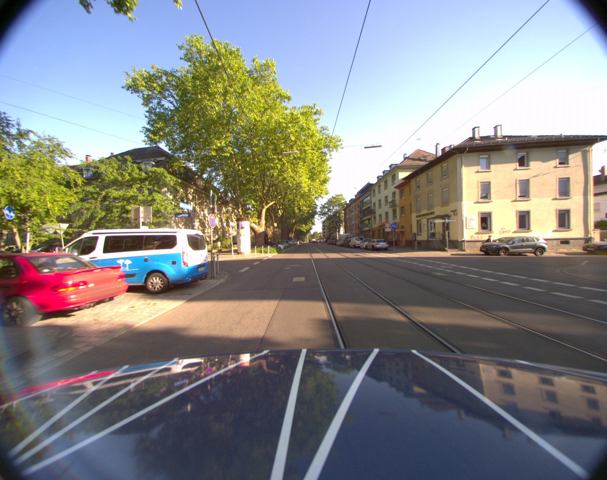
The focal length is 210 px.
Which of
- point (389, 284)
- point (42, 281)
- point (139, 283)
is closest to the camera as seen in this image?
point (42, 281)

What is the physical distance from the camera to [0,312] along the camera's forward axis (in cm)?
394

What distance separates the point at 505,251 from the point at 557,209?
8.83 meters

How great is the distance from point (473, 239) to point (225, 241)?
35952mm

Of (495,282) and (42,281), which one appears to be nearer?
(42,281)

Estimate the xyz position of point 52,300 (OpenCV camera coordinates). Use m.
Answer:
(-4.83, 1.11, 4.07)

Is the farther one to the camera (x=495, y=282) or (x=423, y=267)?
(x=423, y=267)

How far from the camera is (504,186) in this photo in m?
20.4

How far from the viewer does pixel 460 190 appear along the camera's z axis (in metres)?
20.8

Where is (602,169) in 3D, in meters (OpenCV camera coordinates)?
(48.67, -11.94, 34.82)

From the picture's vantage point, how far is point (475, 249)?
20.7 meters

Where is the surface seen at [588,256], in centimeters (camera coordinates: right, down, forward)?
(2233, 107, 1677)

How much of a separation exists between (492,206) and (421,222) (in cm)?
802

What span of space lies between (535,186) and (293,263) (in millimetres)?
24072

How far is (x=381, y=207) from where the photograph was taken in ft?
144

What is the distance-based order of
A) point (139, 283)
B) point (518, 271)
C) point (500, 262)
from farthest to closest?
point (500, 262) → point (518, 271) → point (139, 283)

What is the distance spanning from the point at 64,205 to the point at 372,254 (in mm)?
23586

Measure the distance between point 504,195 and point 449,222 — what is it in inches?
245

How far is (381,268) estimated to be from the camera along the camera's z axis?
11634 millimetres

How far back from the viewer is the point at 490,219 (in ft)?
68.0

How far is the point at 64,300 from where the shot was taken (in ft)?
13.7

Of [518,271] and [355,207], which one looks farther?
[355,207]

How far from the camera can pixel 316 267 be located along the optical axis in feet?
43.0
